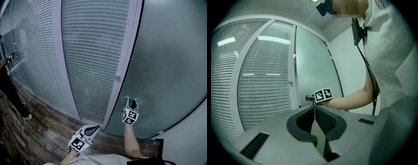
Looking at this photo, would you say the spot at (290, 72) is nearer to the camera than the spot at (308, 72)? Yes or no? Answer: Yes
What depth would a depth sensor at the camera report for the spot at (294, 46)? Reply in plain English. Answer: About 46.3 centimetres from the camera.
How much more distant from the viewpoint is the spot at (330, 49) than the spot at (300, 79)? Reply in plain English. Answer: The spot at (330, 49) is farther by 69.8 centimetres.
